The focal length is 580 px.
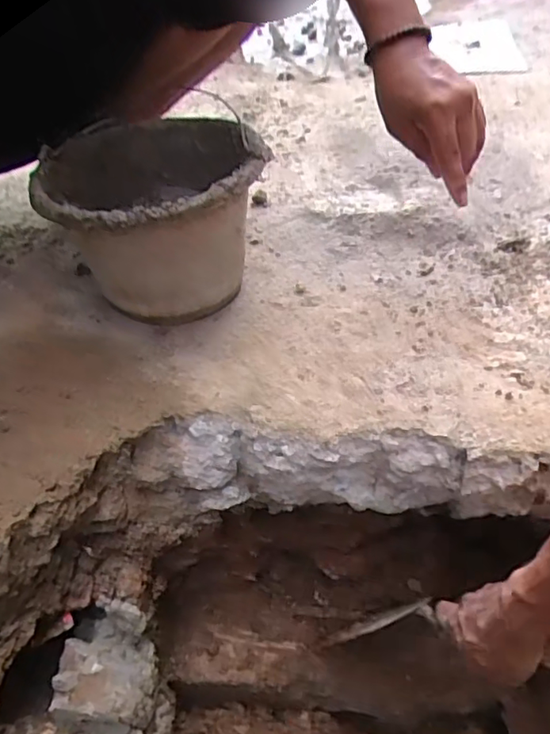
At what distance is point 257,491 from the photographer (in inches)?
22.20

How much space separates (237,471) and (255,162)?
294 mm

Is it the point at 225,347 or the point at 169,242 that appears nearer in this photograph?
the point at 169,242

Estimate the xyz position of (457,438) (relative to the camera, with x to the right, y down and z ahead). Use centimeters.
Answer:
(15.8, 6.2, 49.6)

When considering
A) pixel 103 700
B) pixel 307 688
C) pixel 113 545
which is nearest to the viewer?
pixel 103 700

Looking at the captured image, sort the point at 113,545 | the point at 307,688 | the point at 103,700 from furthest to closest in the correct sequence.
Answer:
the point at 307,688
the point at 113,545
the point at 103,700

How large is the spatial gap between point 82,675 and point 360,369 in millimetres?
374

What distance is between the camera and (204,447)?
1.752ft

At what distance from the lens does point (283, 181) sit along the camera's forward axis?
90.3 centimetres

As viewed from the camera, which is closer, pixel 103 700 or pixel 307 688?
pixel 103 700

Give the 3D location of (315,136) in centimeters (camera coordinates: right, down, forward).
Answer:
(7.3, -41.3, 103.2)

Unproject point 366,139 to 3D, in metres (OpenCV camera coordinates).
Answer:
(0.161, -0.401, 1.013)

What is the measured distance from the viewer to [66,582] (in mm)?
529

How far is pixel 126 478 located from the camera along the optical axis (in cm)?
53.3

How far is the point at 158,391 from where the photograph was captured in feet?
1.802

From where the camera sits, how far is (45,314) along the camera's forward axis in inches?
25.26

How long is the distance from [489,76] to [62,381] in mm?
1266

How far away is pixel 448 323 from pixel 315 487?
0.230 m

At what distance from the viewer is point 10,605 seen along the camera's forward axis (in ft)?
1.591

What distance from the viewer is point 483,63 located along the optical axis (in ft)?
4.655

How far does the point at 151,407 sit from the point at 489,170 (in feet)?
2.192

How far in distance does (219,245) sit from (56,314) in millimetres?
210

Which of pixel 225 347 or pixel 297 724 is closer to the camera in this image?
pixel 225 347
